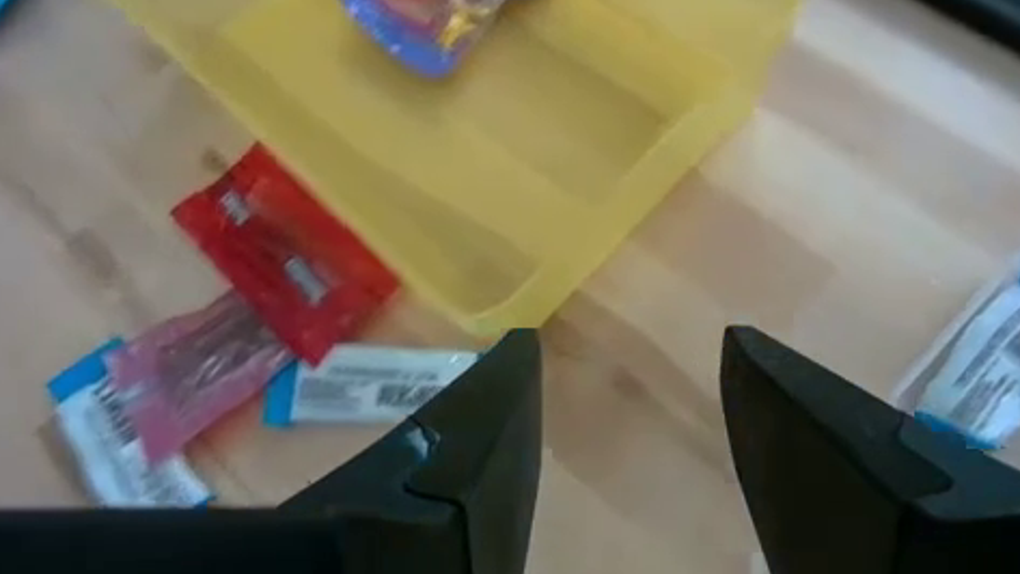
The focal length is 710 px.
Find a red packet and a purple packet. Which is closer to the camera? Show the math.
Red packet: pixel (296, 262), depth ≈ 28.7 cm
Purple packet: pixel (425, 11), depth ≈ 33.3 cm
Comparison: 28.7 < 33.3
Closer: red packet
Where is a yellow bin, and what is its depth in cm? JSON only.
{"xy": [497, 167], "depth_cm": 31.6}
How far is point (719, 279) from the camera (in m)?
0.288
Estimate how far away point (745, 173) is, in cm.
30.7
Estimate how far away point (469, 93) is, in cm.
33.2
